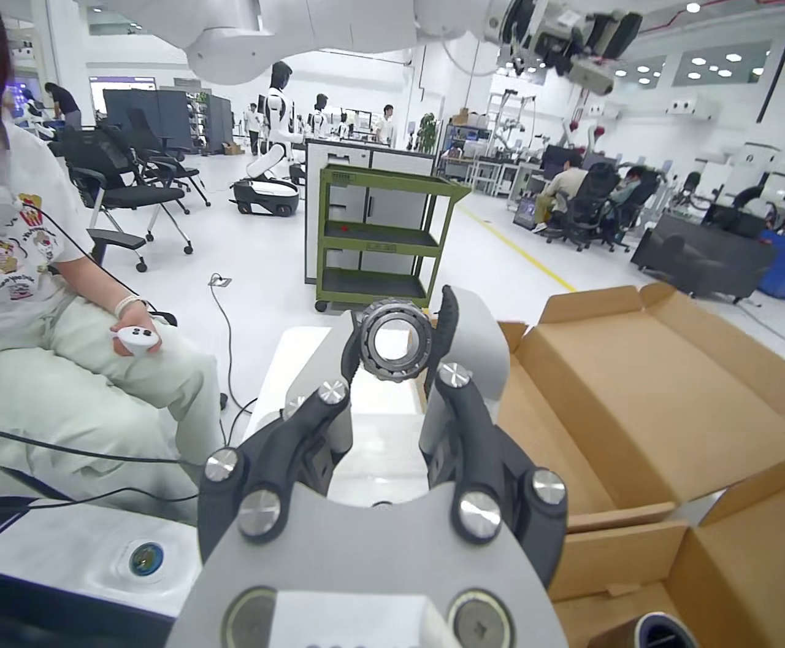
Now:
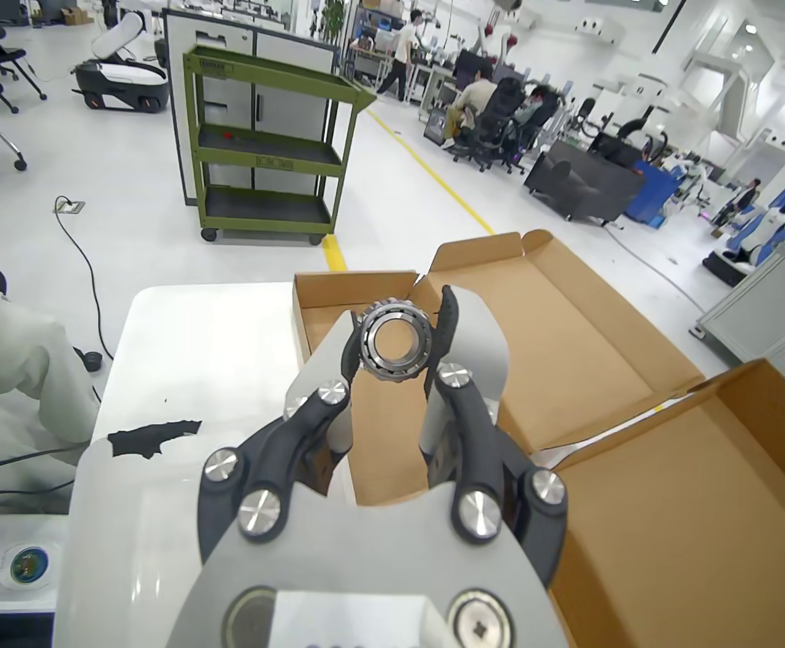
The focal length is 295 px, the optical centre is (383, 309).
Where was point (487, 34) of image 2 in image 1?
[572, 129]
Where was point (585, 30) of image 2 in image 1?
[677, 112]
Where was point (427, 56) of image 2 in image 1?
[512, 156]
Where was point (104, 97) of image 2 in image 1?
[252, 205]
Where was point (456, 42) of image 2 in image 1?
[541, 140]
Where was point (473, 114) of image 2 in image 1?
[564, 199]
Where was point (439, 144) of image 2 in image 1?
[530, 229]
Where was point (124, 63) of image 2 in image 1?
[268, 181]
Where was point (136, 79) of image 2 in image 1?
[276, 192]
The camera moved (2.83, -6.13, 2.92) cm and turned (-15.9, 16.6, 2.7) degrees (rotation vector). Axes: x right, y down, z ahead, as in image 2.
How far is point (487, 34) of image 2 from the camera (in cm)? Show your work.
In image 1: (572, 129)
Lens distortion: too large to triangulate
Depth by eye ≈ 376.3 cm
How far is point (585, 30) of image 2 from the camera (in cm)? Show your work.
In image 1: (677, 112)
Lens distortion: too large to triangulate
Depth by eye ≈ 399.5 cm
